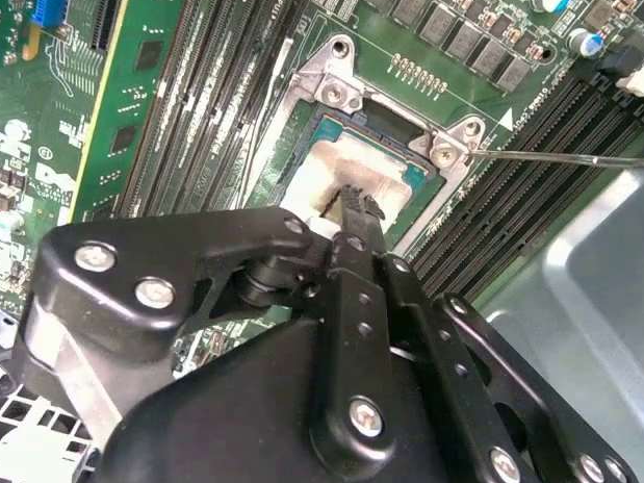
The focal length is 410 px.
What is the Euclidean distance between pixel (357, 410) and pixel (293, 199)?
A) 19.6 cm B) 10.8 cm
B
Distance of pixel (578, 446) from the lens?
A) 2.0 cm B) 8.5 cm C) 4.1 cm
B
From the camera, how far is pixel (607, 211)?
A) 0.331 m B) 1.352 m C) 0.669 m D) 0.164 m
D
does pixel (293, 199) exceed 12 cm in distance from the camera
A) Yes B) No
A
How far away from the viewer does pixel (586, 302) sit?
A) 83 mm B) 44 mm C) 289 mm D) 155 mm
D
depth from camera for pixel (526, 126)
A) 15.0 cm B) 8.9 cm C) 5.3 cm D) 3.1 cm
A
